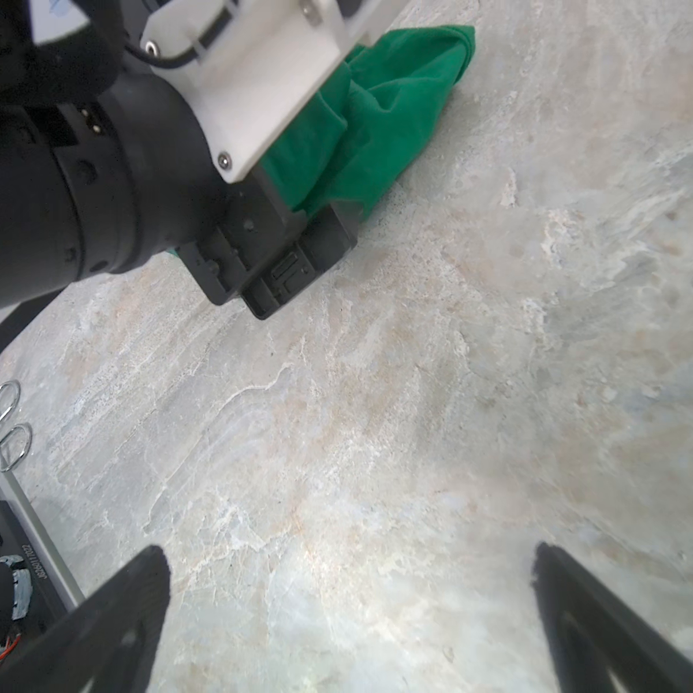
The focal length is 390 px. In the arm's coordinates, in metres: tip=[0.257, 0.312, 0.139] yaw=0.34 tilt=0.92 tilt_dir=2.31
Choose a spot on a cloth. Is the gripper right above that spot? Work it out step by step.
Cloth: pixel (386, 120)
Where the gripper would land: (467, 527)
Offset right in the picture ~ -0.017 m
Offset up in the picture ~ 0.222 m
Picture right, in the arm's axes = (cos(yaw), sin(yaw)) = (cos(0.34), sin(0.34)) = (0.943, 0.333)
Picture up, in the arm's axes = (-sin(yaw), cos(yaw)) = (-0.333, 0.943)
Move = offset right * picture right + offset up * picture up = -0.017 * (0.943, 0.333) + 0.222 * (-0.333, 0.943) = (-0.090, 0.204) m
Goal = tip + move = (0.257, 0.312) + (-0.090, 0.204) = (0.167, 0.516) m
Length of the move = sqrt((-0.090)**2 + 0.204**2) = 0.223 m
Lined up (within 0.02 m)? 0.223 >= 0.02, so no
